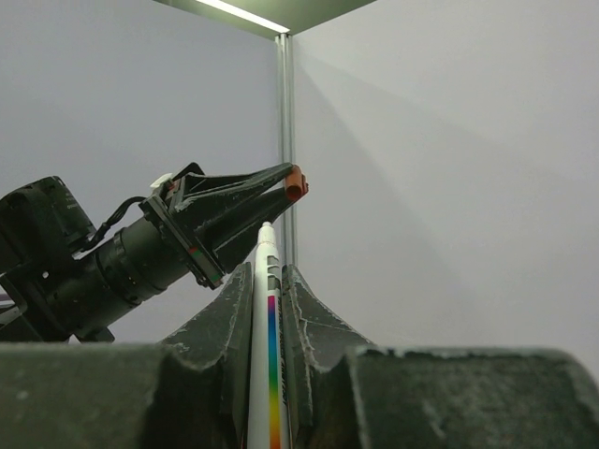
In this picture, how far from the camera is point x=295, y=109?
1.009 metres
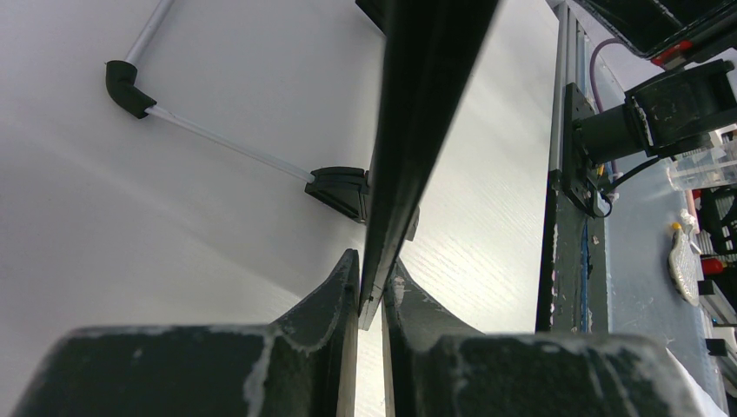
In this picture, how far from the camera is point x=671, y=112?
0.388 metres
